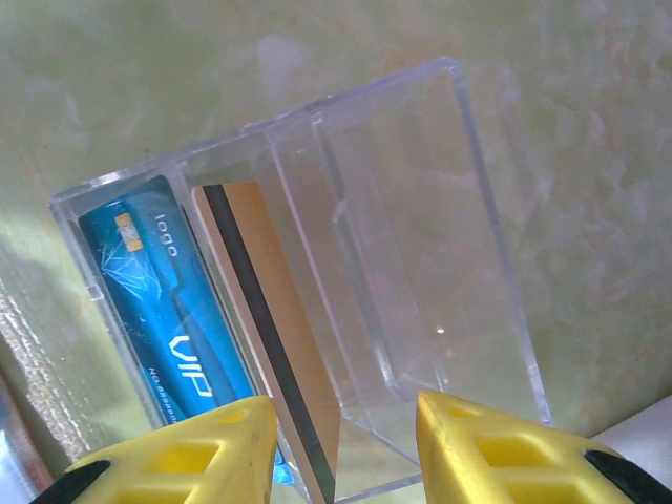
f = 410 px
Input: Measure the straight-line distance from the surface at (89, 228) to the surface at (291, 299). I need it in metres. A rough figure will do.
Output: 0.07 meters
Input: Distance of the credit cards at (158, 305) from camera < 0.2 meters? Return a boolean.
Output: true
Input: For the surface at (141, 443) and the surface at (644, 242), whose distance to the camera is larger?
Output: the surface at (644, 242)
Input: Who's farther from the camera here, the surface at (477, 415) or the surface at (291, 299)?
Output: the surface at (291, 299)
